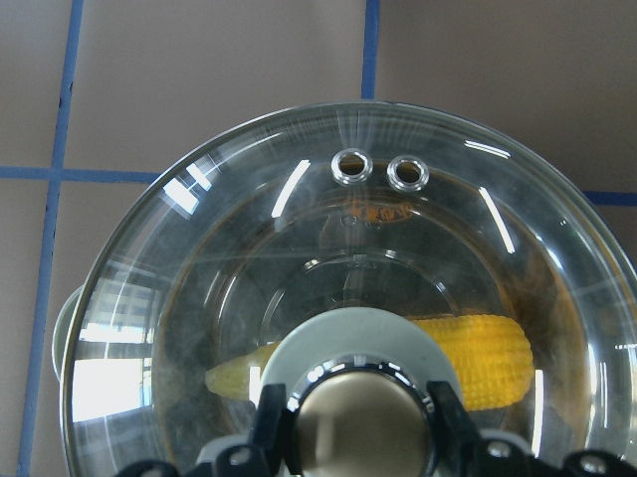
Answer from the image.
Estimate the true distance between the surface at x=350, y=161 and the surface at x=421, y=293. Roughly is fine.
Straight line: 88mm.
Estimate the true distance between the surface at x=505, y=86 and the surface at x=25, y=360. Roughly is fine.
Straight line: 426mm.
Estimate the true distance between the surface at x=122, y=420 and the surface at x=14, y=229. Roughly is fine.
Straight line: 239mm.
